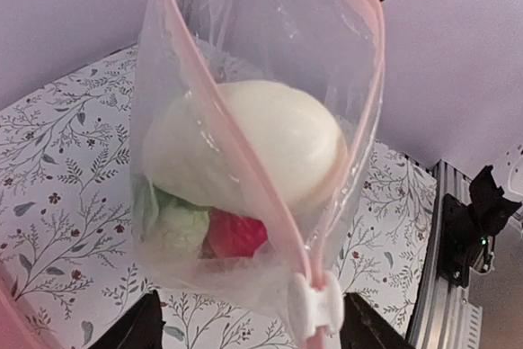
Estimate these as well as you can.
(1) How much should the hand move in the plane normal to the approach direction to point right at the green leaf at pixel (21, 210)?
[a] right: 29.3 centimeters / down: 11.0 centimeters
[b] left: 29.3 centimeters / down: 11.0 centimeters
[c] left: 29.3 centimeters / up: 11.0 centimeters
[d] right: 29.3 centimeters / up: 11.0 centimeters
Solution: b
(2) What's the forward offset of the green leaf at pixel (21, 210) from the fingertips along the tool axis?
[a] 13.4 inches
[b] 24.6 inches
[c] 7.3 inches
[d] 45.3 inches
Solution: c
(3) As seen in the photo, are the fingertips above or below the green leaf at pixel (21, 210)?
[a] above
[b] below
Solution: b
